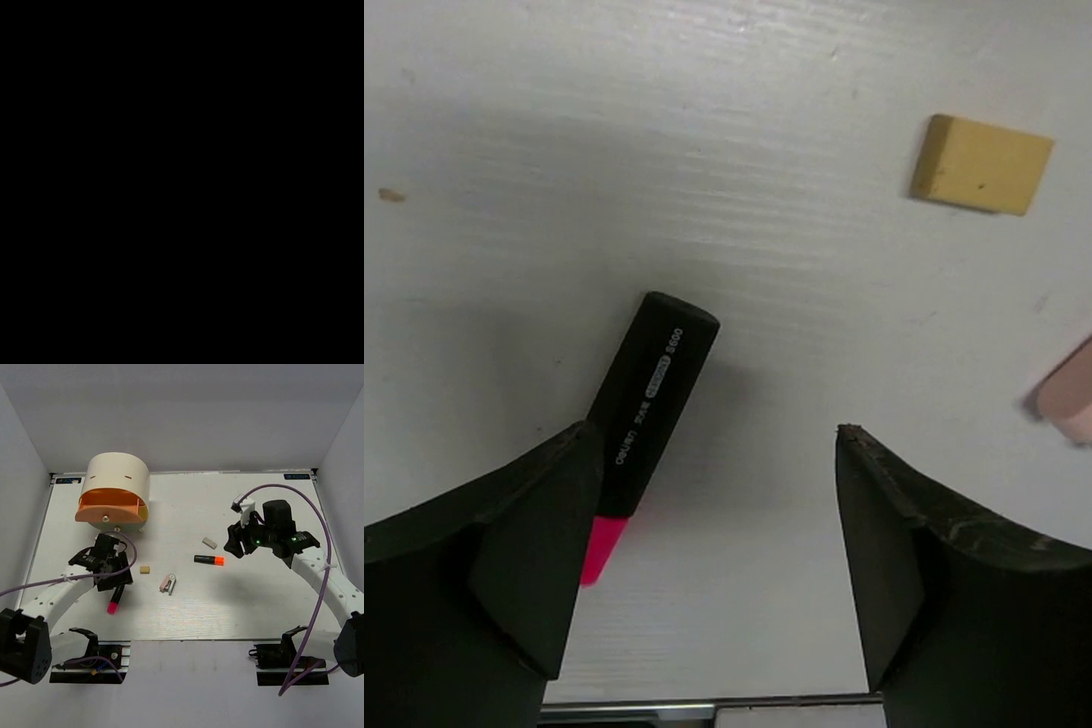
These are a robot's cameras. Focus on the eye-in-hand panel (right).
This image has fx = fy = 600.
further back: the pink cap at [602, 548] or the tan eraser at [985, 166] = pink cap
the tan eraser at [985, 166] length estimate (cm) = 3.5
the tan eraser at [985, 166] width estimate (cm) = 2.3
